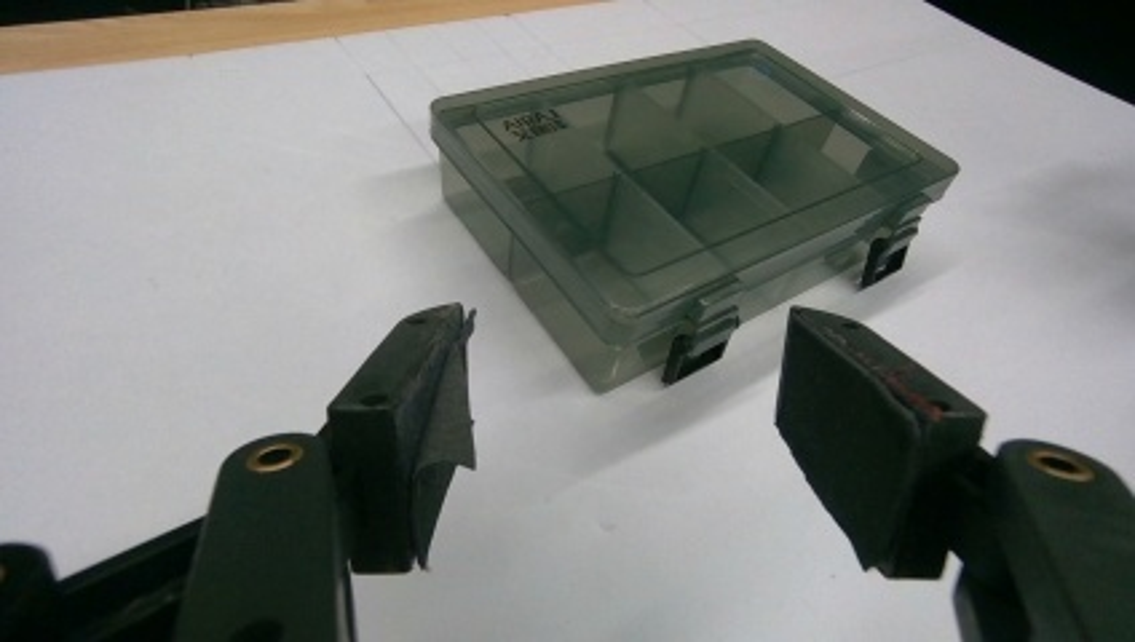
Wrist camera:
Operator: More than 3.6in wide: is that true of the box at [675, 183]? Answer in JSON.
Robot: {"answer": true}
Operator: Estimate how far from the lens the box at [675, 183] is. [inches] Answer in JSON.
Robot: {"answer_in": 10.0}
